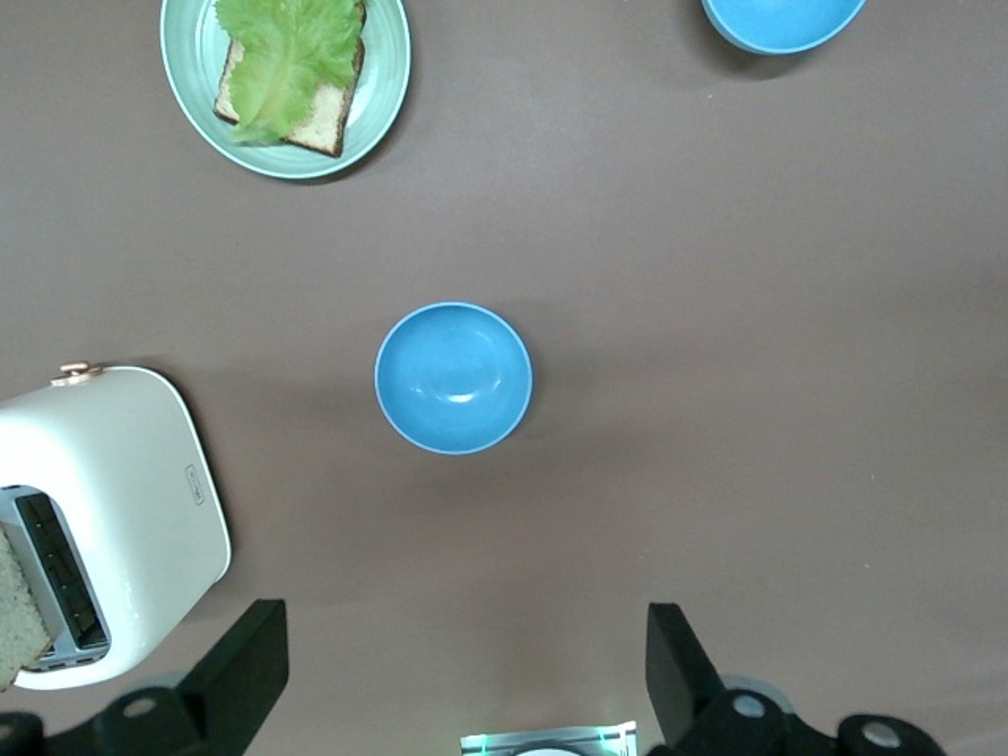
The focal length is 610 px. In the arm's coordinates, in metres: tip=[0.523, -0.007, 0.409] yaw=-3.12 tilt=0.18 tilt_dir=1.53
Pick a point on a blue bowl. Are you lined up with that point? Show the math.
Blue bowl: pixel (452, 380)
Going straight down, the gripper lands at: (501, 337)
Gap right in the picture ≈ -0.046 m
Gap up in the picture ≈ -0.042 m
Picture right, in the arm's axes = (cos(yaw), sin(yaw)) = (cos(-3.12), sin(-3.12)) = (-1.000, -0.022)
Picture up, in the arm's axes = (-sin(yaw), cos(yaw)) = (0.022, -1.000)
Move = gap right · picture right + gap up · picture up = -0.046 · (-1.000, -0.022) + (-0.042) · (0.022, -1.000) = (0.045, 0.043) m
Target = tip + move = (0.523, -0.007) + (0.045, 0.043) = (0.568, 0.036) m
Length of the move = √(0.045² + 0.043²) = 0.062 m
Lined up (within 0.02 m)? 0.062 ≥ 0.02, so no
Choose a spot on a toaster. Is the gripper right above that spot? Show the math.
Toaster: pixel (111, 514)
Going straight down, the gripper lands at: (501, 337)
Gap right in the picture ≈ -0.289 m
Gap up in the picture ≈ -0.101 m
Picture right, in the arm's axes = (cos(yaw), sin(yaw)) = (cos(-3.12), sin(-3.12)) = (-1.000, -0.022)
Picture up, in the arm's axes = (-sin(yaw), cos(yaw)) = (0.022, -1.000)
Move = gap right · picture right + gap up · picture up = -0.289 · (-1.000, -0.022) + (-0.101) · (0.022, -1.000) = (0.287, 0.107) m
Target = tip + move = (0.523, -0.007) + (0.287, 0.107) = (0.810, 0.100) m
Length of the move = √(0.287² + 0.107²) = 0.306 m
Lined up (within 0.02 m)? 0.306 ≥ 0.02, so no
